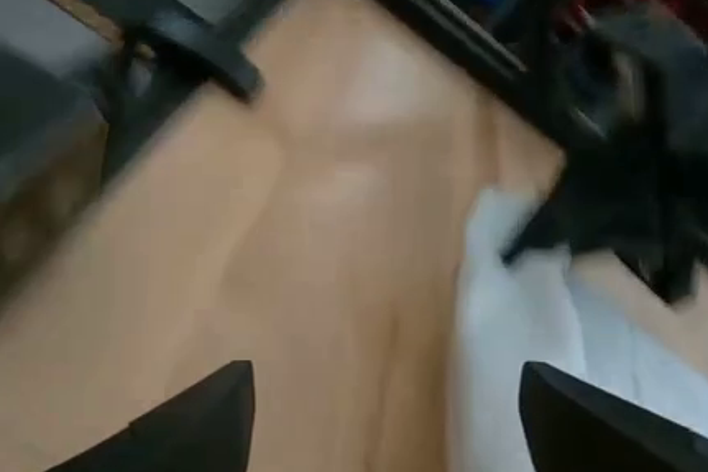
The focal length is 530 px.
[request] For the next grasp on the towel seen at (506, 362), shift left or shift right? Reply in plain English.
[reply] For alignment with the towel seen at (506, 362), the direction of travel is right.
[request] How far forward must the end effector still travel before its fingertips draw even with the towel seen at (506, 362)? Reply in plain English.
[reply] Along the tool axis, the towel seen at (506, 362) sits beyond the tool tip by 112 mm.
